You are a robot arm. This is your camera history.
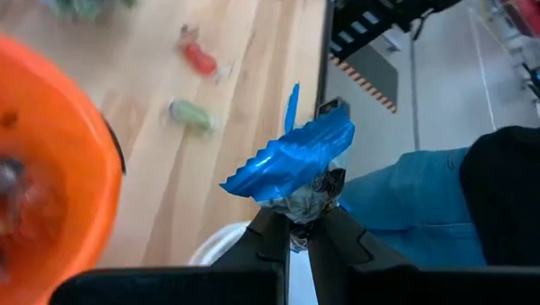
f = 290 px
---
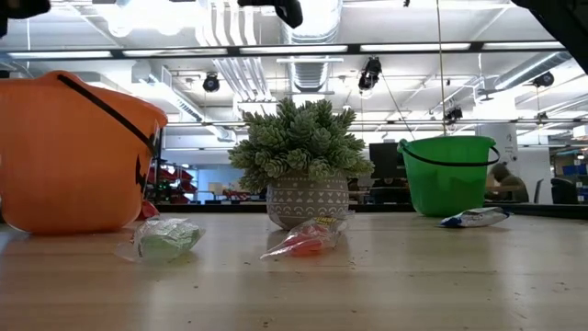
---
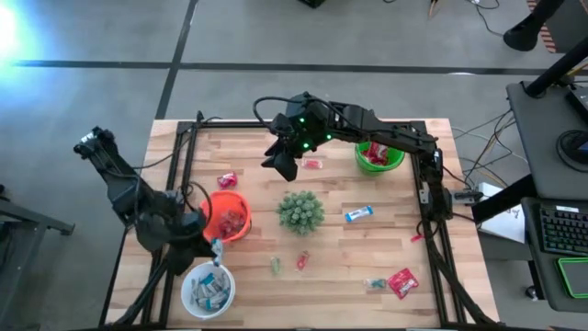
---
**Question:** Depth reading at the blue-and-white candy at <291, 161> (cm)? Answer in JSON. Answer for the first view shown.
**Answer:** {"value_cm": 7.1}

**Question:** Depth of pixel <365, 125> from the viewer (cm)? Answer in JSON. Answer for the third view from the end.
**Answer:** {"value_cm": 210.8}

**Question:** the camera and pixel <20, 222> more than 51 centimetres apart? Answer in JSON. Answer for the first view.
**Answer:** {"value": false}

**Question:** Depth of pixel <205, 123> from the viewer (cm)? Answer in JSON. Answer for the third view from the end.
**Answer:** {"value_cm": 35.2}

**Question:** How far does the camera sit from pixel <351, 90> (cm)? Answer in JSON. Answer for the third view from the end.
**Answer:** {"value_cm": 213.8}

